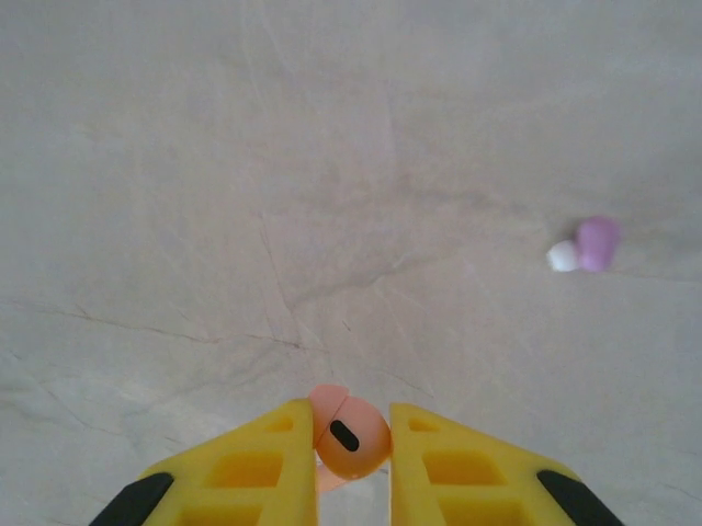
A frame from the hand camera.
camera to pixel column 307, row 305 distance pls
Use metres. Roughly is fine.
0.19 m.
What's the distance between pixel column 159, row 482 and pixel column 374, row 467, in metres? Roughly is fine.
0.04 m.
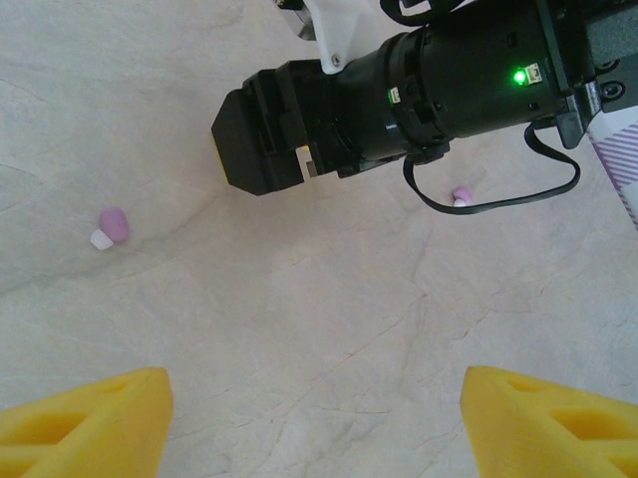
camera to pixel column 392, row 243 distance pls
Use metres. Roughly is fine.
0.35 m.
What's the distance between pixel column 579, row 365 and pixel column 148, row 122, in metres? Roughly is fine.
0.48 m.
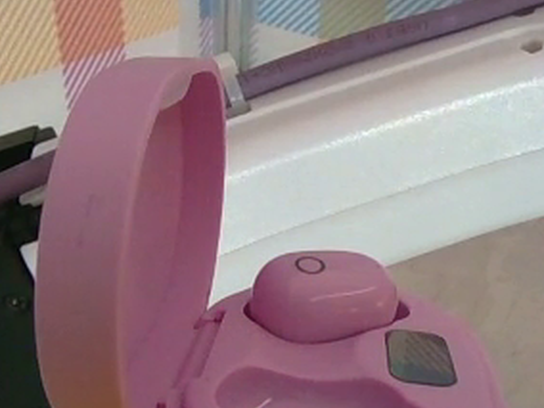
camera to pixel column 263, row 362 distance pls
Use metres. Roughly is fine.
0.09 m.
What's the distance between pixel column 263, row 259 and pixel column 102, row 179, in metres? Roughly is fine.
0.13 m.
